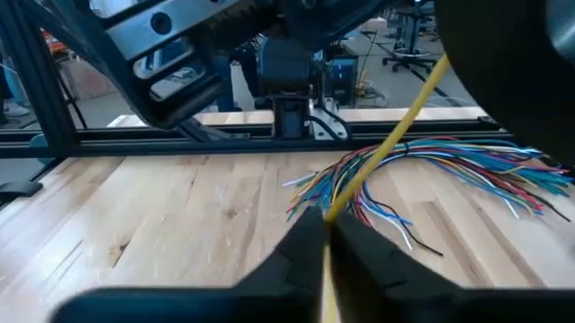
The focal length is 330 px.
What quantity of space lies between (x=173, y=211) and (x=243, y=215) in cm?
8.2

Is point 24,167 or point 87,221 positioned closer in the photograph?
point 87,221

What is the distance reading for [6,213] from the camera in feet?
1.29

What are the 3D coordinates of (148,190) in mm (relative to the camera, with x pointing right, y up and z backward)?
(-177, -37, -427)

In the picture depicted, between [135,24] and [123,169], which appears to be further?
[123,169]

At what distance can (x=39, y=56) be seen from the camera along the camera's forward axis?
17.99 inches

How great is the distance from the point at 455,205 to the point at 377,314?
1.176 feet

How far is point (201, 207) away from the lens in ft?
1.28

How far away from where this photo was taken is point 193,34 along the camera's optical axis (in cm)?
10.6

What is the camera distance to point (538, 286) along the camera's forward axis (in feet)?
0.89

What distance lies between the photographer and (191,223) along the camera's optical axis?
0.37 meters

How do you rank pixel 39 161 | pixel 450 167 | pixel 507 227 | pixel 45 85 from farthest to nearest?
pixel 39 161 > pixel 45 85 > pixel 450 167 > pixel 507 227

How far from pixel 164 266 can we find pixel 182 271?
20mm

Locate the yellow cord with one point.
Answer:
(383, 154)

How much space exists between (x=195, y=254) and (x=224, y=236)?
1.38 inches

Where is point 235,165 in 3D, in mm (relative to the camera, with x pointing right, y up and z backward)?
(-74, -6, -475)

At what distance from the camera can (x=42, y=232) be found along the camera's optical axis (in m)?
0.36

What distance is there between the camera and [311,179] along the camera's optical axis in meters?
0.43
